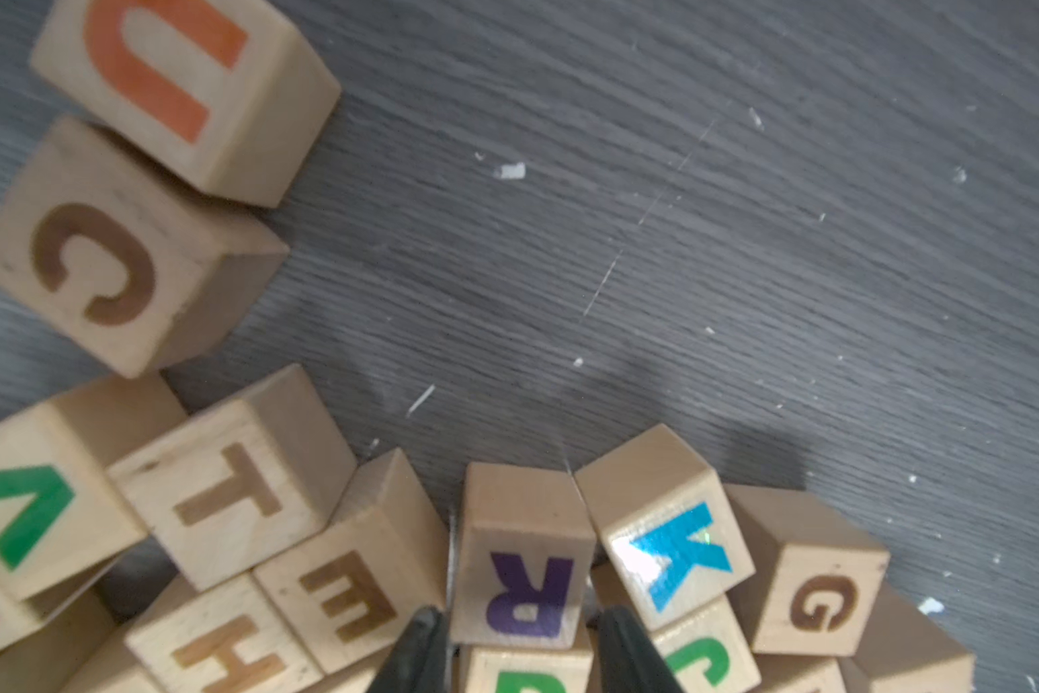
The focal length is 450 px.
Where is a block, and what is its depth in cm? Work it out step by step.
Position in the image: (236, 487)
Opposite edges: (201, 413), (282, 551)
Size in the image = sqrt((282 - 201)^2 + (551 - 413)^2) = 160 px
Actual size ≈ 2.9 cm
Depth = focal length * actual size / size in the image = 450 * 2.9 / 160 = 8.2 cm
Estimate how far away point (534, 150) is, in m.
0.105
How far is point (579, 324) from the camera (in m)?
0.116
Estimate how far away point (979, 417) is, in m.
0.138
